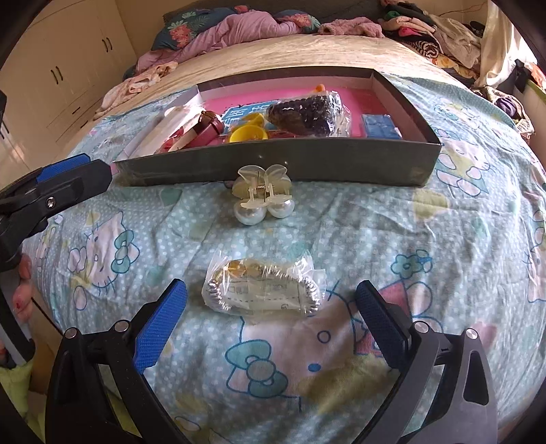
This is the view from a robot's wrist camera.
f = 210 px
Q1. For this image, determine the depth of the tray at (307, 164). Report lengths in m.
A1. 0.141 m

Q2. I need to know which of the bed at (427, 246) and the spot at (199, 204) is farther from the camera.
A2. the spot at (199, 204)

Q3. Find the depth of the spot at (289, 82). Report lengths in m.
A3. 0.270 m

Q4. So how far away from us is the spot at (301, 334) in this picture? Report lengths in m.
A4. 0.103 m

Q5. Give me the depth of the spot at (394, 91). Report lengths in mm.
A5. 174 mm

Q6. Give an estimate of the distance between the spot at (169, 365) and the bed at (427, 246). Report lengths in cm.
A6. 18.3 cm

